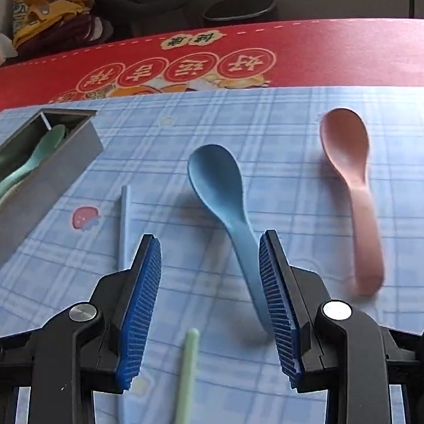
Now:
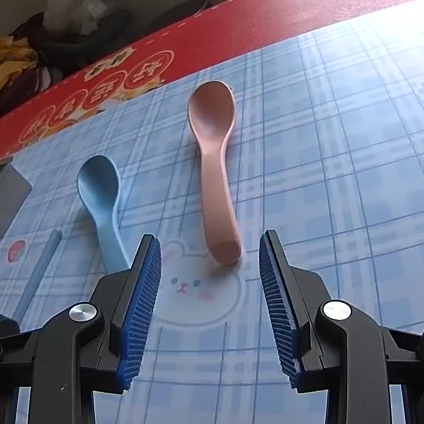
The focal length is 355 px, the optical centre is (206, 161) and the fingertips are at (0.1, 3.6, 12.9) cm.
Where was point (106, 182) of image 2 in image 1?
[224, 176]
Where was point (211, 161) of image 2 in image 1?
[358, 192]
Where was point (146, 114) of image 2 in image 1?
[255, 112]
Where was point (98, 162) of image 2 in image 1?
[215, 152]
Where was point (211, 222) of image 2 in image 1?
[363, 253]
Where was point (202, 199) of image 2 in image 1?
[352, 227]
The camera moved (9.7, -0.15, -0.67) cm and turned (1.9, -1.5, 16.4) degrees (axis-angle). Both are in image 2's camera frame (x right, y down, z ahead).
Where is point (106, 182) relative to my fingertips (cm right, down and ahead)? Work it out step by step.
In image 1: (224, 176)
Lens distortion: small
Without the rotation = (224, 176) rotated by (-1.9, 1.5, -16.4) degrees = (238, 181)
Shift in x = 238 - 106 = 132 px
Pixels from centre = 238 - 206 = 32 px
Depth = (focal length · move right - pixels from centre · move ahead) / shift = (355 · 9.7 - 32 · (-0.67)) / 132 = (3443.5 - (-21.44)) / 132 = 3464.94 / 132 = 26.2 cm
Right of the camera ≈ -7.6 cm
Down from the camera ≈ 1.6 cm
From the fingertips = (right, down, depth) - fingertips = (-7.6, 1.6, 26.2) - (0.1, 3.6, 12.9) = (-7.7, -2.0, 13.3) cm
Is that point where the fingertips would close? no
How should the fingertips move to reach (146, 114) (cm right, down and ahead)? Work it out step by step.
In image 1: (255, 112)
Lens distortion: small
Without the rotation = (255, 112) rotated by (-1.9, 1.5, -16.4) degrees = (250, 111)
Shift in x = 250 - 146 = 104 px
Pixels from centre = 250 - 206 = 44 px
Depth = (focal length · move right - pixels from centre · move ahead) / shift = (355 · 9.7 - 44 · (-0.67)) / 104 = (3443.5 - (-29.48)) / 104 = 3472.98 / 104 = 33.4 cm
Right of the camera = (x - centre x) · depth / focal length = (146 - 206) · 33.4 / 355 = -5.6 cm
Down from the camera = (y - centre y) · depth / focal length = (114 - 161) · 33.4 / 355 = -4.4 cm
From the fingertips = (right, down, depth) - fingertips = (-5.6, -4.4, 33.4) - (0.1, 3.6, 12.9) = (-5.7, -8.0, 20.5) cm
Is that point where the fingertips would close? no
